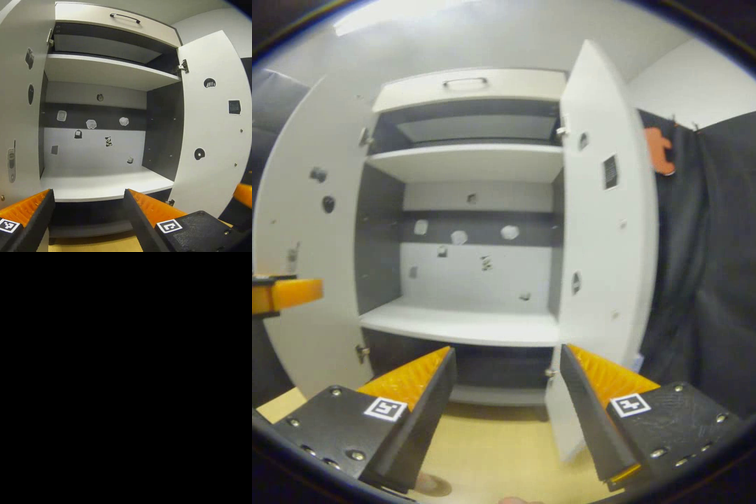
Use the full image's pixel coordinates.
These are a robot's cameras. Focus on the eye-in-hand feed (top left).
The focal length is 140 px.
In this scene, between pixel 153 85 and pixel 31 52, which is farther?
pixel 153 85

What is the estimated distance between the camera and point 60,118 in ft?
1.90

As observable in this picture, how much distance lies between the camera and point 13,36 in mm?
85

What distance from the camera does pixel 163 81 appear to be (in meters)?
0.53

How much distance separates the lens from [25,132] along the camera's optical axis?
192mm

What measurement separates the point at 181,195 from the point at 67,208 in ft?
1.55

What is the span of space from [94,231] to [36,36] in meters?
0.67

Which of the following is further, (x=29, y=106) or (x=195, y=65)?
(x=195, y=65)

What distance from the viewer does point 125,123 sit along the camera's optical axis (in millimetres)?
697

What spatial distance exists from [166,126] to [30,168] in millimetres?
526

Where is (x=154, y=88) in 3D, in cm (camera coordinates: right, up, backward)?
(14.2, 20.1, -64.5)

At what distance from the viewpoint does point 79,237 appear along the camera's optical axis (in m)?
0.33

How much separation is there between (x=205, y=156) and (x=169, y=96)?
30.4 cm

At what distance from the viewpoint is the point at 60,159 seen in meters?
0.60

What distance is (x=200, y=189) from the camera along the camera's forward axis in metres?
0.38

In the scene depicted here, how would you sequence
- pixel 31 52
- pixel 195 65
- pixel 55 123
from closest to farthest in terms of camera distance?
pixel 31 52 → pixel 195 65 → pixel 55 123

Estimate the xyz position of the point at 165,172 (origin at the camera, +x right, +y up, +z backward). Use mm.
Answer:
(181, -224, -568)

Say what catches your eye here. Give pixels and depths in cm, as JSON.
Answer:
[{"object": "cabinet", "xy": [112, 70], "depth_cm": 43.9}]
